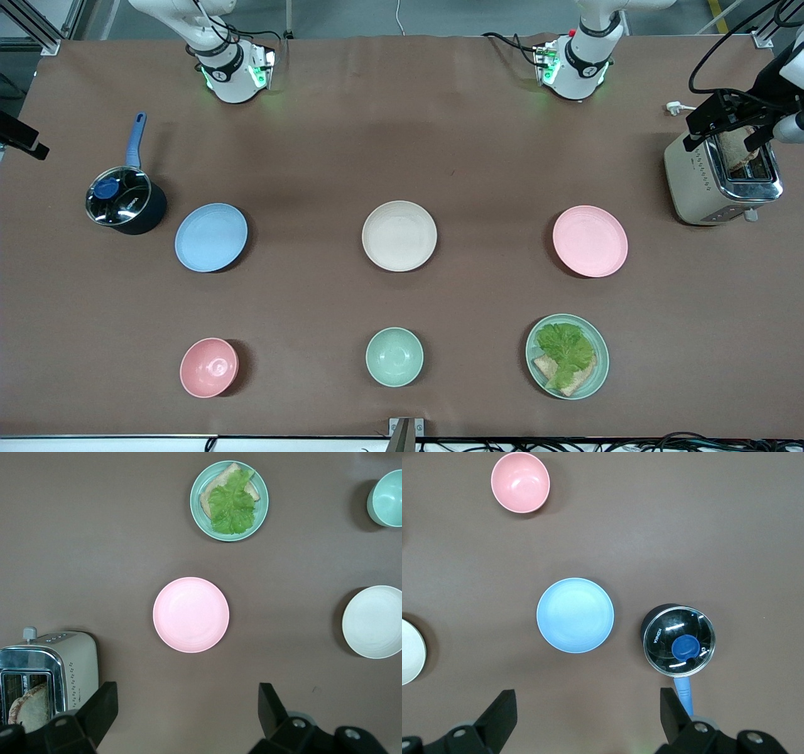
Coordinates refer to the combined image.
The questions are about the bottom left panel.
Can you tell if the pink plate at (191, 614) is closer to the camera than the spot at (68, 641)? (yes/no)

no

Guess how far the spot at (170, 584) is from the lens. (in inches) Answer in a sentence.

The spot at (170, 584) sits 24.4 in from the camera.

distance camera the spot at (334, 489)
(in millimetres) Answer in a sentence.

From the viewpoint of this photo, the spot at (334, 489) is 615 mm away.

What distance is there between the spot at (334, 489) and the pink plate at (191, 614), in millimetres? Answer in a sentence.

The segment joining the spot at (334, 489) and the pink plate at (191, 614) has a length of 482 mm.

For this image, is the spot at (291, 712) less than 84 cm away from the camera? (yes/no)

yes

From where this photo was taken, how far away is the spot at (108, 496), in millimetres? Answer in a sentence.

The spot at (108, 496) appears at a camera distance of 611 mm.

